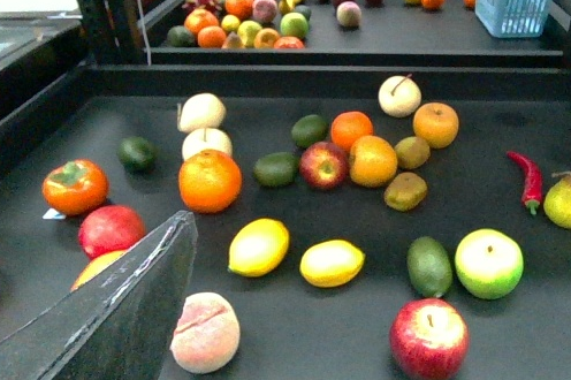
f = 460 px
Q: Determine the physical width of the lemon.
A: Roughly 5.9 cm
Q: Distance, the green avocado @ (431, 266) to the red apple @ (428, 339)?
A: Roughly 11.7 cm
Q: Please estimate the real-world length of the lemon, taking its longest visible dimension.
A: Roughly 8.4 cm
